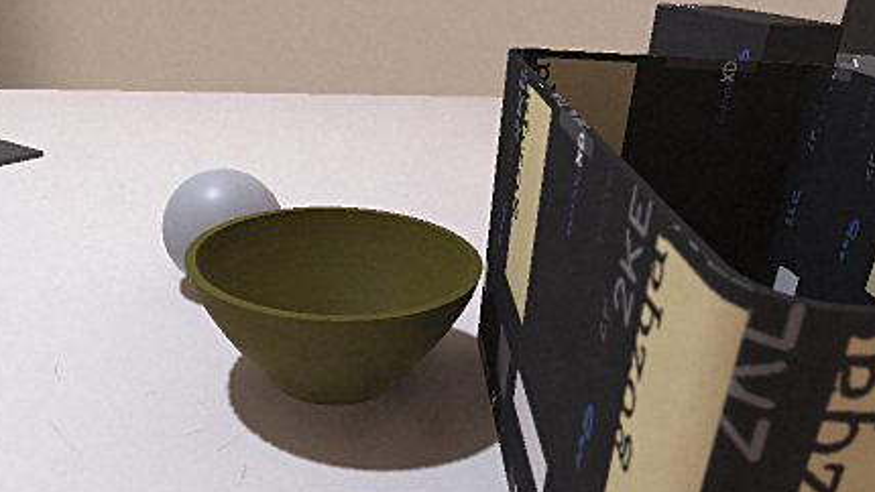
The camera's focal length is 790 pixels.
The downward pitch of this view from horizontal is 21 degrees.
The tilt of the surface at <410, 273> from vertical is 30 degrees.
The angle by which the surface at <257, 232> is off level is 72 degrees.
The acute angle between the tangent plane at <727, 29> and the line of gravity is 1 degree.
